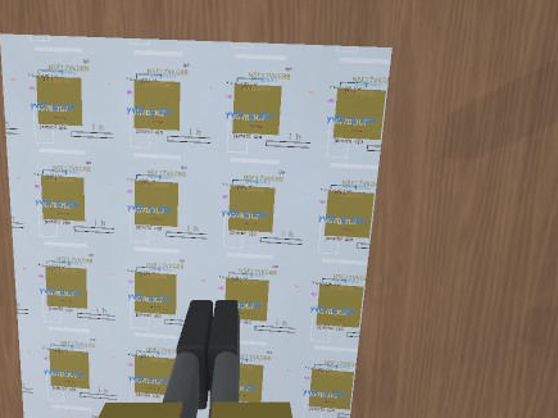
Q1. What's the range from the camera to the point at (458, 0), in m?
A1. 0.187 metres

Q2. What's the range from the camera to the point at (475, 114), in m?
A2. 0.198 metres

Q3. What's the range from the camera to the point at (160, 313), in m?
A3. 0.207 metres

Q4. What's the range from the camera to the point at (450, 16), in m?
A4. 0.188 metres

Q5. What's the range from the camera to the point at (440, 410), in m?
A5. 0.229 metres

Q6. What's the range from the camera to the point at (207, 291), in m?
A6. 0.206 metres

